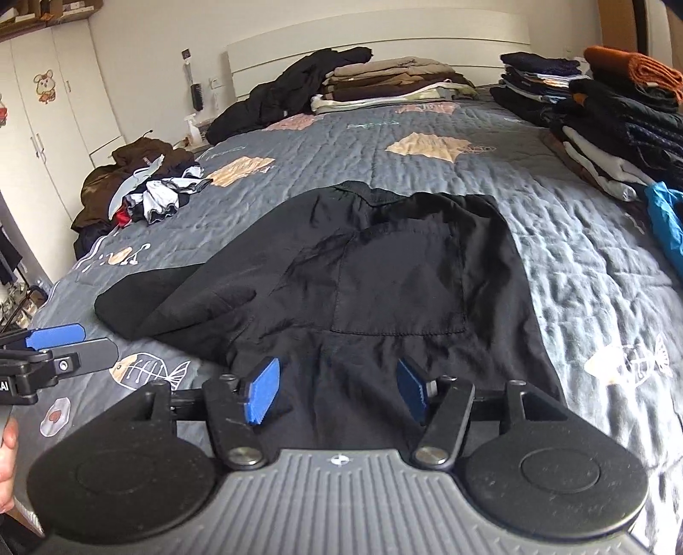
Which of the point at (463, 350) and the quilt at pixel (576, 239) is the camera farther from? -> Probably the quilt at pixel (576, 239).
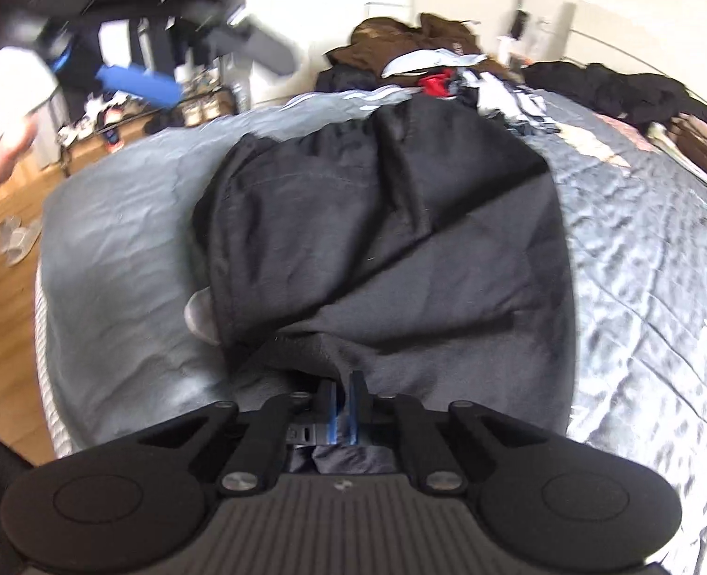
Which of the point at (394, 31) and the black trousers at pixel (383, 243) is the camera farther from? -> Probably the point at (394, 31).
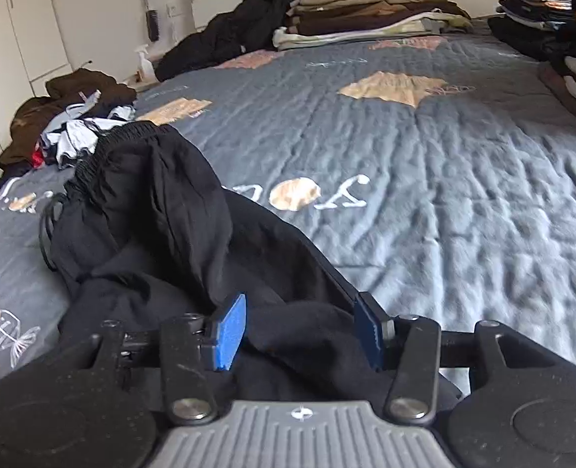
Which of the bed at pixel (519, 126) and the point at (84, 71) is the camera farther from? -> Probably the point at (84, 71).
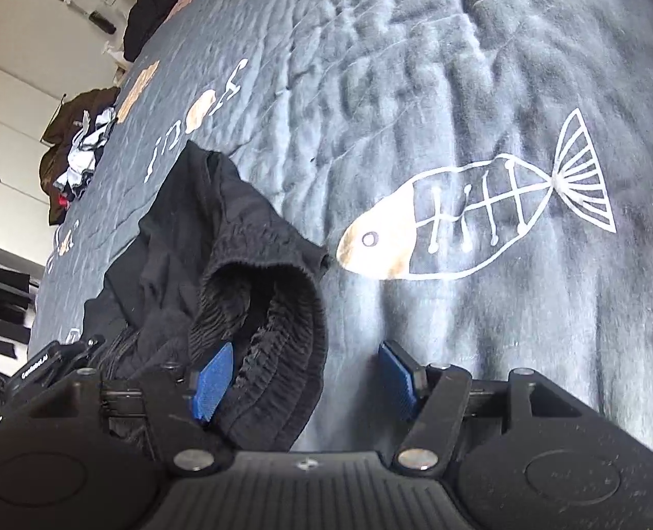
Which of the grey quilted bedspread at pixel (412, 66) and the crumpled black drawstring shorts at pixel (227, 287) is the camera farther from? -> Probably the grey quilted bedspread.
